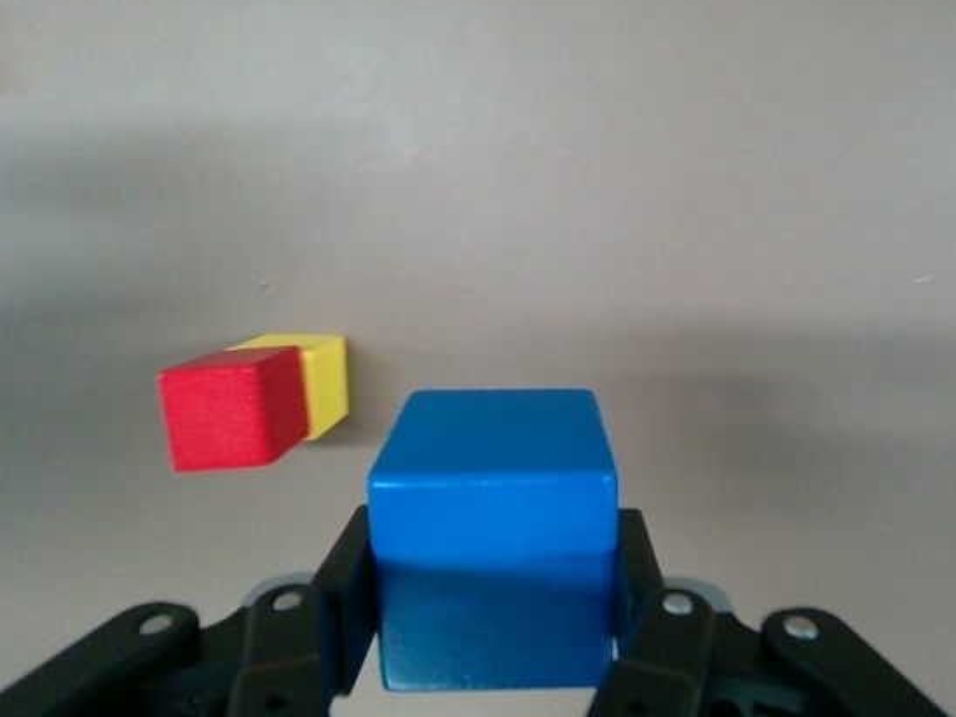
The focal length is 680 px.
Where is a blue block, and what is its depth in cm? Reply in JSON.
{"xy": [492, 534], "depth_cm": 13.4}
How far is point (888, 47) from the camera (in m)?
0.361
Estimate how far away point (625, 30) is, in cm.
37.0
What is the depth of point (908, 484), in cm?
39.1
